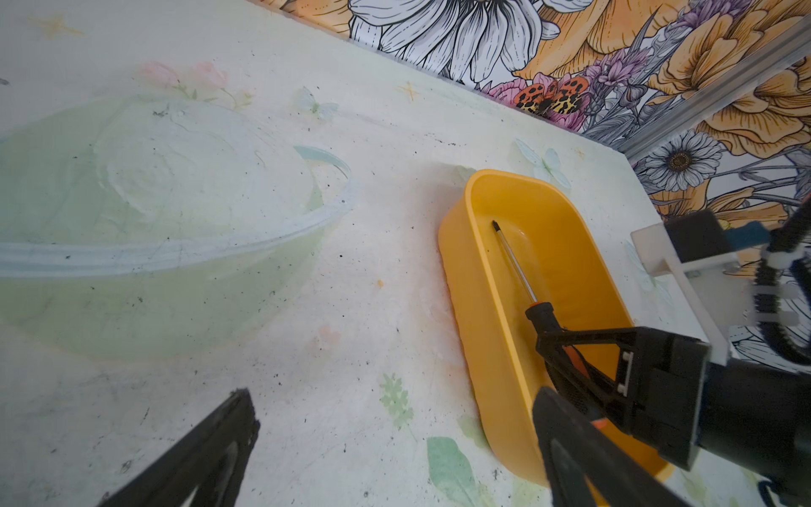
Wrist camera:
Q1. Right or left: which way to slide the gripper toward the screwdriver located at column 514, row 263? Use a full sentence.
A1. The screwdriver located at column 514, row 263 lies to the gripper's right.

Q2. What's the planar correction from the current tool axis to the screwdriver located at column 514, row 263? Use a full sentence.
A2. In gripper coordinates, pointing the fingers straight at the screwdriver located at column 514, row 263 calls for a shift of 140 millimetres to the right and 77 millimetres down.

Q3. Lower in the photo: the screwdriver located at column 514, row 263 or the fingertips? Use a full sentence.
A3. In the photo, the fingertips appear lower than the screwdriver located at column 514, row 263.

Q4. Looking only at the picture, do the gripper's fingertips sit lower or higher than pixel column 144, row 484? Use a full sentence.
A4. In the picture, the gripper's fingertips appear higher than pixel column 144, row 484.

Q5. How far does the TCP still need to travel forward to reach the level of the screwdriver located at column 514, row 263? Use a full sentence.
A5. The gripper's remaining advance to be level with the screwdriver located at column 514, row 263 is 222 millimetres.

